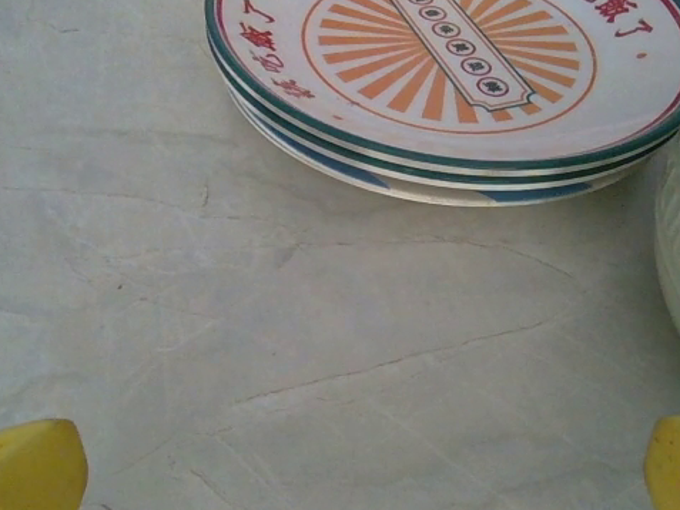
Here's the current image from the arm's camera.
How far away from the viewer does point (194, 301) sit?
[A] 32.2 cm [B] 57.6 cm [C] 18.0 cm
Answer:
[C] 18.0 cm
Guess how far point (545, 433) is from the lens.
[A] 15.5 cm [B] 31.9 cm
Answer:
[A] 15.5 cm
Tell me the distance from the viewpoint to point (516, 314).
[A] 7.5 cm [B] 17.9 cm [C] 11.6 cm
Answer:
[B] 17.9 cm
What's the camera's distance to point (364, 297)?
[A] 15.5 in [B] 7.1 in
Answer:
[B] 7.1 in
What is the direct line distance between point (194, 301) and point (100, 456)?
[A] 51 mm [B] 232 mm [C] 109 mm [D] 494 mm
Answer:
[A] 51 mm
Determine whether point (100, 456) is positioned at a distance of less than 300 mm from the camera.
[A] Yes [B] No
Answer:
[A] Yes
